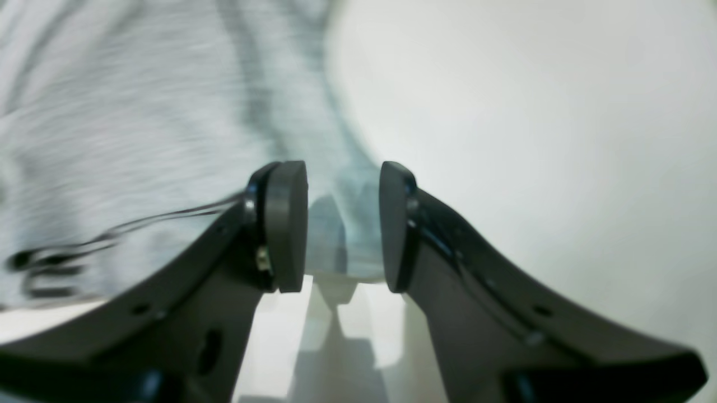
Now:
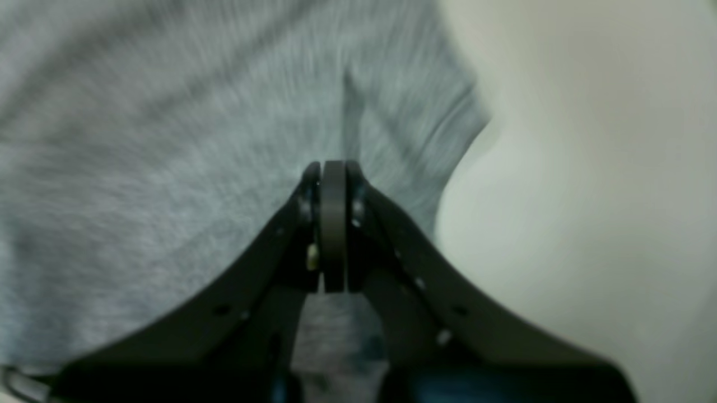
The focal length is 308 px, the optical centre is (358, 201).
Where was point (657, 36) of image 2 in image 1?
out of view
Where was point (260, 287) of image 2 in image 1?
on the gripper
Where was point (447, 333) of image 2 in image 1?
on the gripper
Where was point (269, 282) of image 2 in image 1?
on the gripper
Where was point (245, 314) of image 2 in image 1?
on the gripper
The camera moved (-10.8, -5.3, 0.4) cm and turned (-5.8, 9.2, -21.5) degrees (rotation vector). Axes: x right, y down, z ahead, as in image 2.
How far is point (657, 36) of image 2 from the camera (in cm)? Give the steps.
Same point in image 1: out of view, so can't triangulate
Depth by eye: about 17.1 cm
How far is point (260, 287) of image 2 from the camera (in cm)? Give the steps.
Same point in image 1: it moves with the camera, so can't triangulate
Depth by eye: about 6.4 cm
